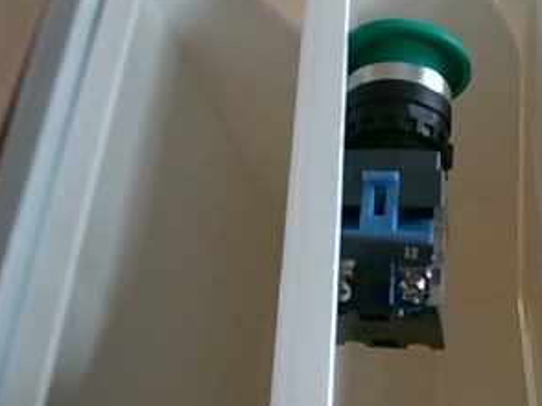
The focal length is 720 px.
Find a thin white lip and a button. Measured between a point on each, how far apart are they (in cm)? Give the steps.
Thin white lip: pixel (306, 309), depth ≈ 14.4 cm
Button: pixel (400, 207), depth ≈ 16.4 cm
Gap across the image ≈ 2.9 cm
Depth gap = 16.4 - 14.4 = 2.0 cm
Straight-line distance = √(gap across the image² + depth gap²) = √(2.9² + 2.0²) = 3.5 cm
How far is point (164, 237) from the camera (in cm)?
22.6
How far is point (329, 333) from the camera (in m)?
0.14
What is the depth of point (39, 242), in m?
0.17
